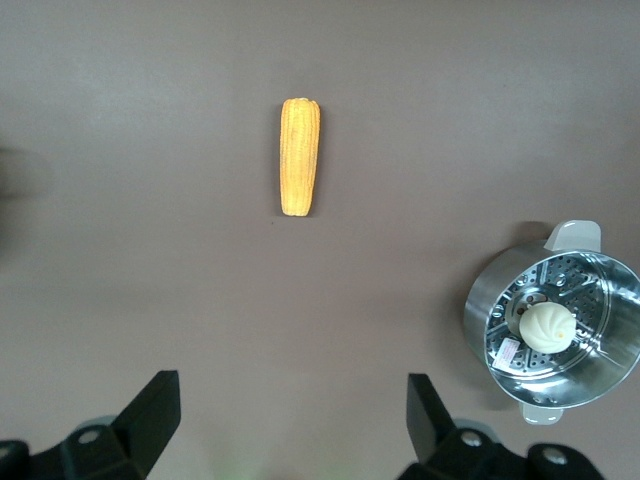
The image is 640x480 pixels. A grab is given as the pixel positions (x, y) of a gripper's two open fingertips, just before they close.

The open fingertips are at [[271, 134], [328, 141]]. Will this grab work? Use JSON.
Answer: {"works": true}

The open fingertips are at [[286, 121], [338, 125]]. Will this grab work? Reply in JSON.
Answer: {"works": false, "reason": "finger_hits_object"}

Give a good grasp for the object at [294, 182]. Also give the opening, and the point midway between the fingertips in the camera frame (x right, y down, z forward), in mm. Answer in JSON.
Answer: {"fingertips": [[273, 157], [324, 160]], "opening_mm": 70, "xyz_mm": [-32, -114, 532]}

